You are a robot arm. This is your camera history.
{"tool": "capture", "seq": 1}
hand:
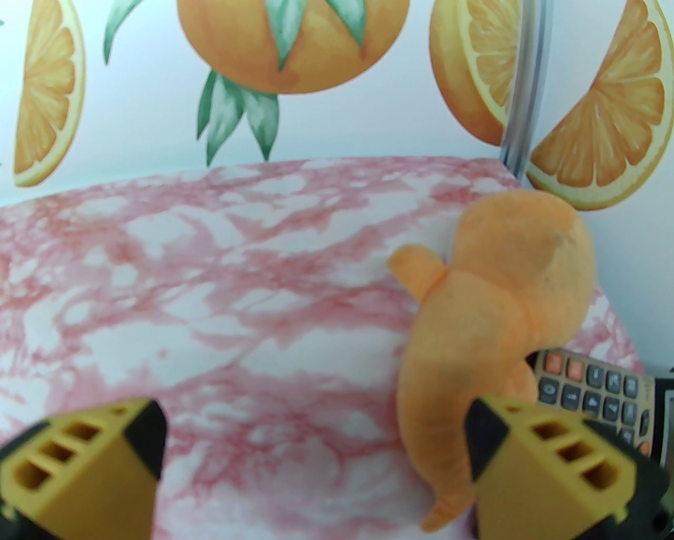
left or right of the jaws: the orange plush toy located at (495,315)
Right

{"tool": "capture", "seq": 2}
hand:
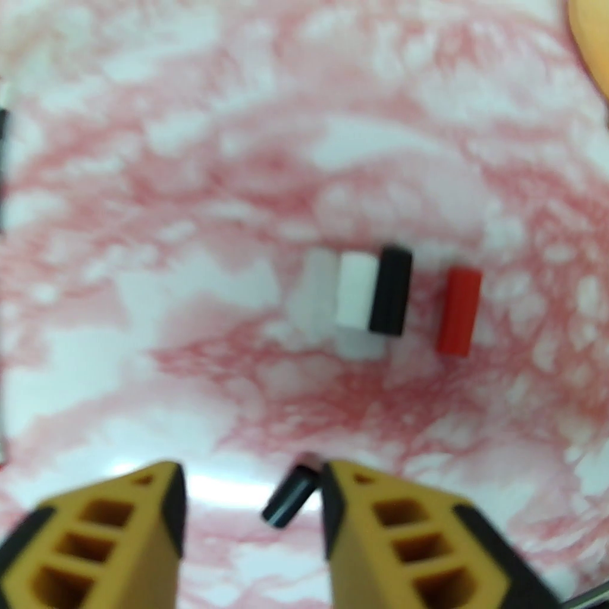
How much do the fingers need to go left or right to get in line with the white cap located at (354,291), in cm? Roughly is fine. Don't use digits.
Right four centimetres

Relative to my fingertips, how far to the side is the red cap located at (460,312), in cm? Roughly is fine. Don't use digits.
Right eight centimetres

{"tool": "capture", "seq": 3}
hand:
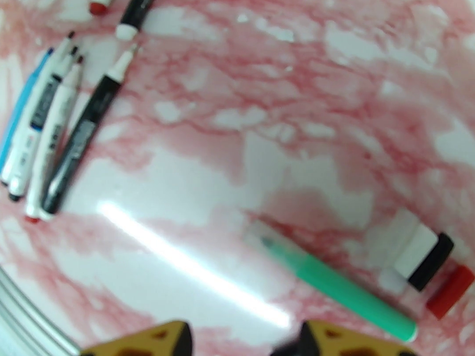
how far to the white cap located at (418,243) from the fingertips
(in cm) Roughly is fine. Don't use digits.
Eleven centimetres

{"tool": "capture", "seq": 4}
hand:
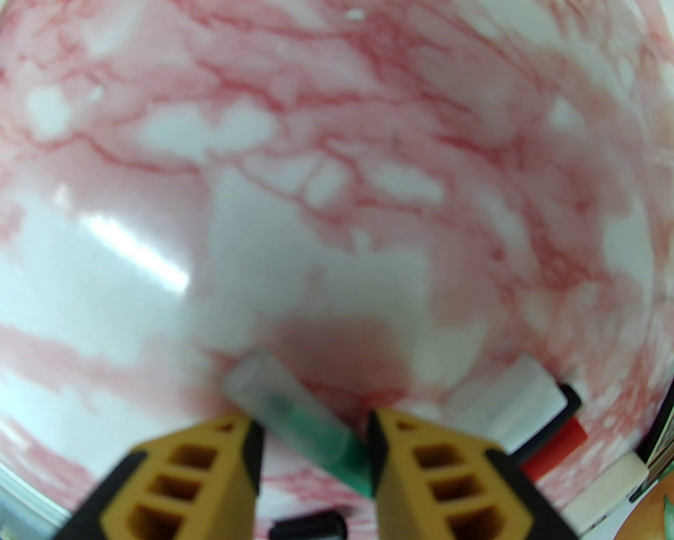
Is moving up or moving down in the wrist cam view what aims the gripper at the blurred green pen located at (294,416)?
Up

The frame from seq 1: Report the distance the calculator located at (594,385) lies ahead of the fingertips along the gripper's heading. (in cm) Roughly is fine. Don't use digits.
Five centimetres

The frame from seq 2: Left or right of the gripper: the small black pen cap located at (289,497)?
Right

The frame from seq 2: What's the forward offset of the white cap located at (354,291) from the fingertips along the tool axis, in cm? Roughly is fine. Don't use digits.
Nine centimetres

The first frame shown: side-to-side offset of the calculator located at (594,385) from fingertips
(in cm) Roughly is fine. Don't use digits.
Right eighteen centimetres

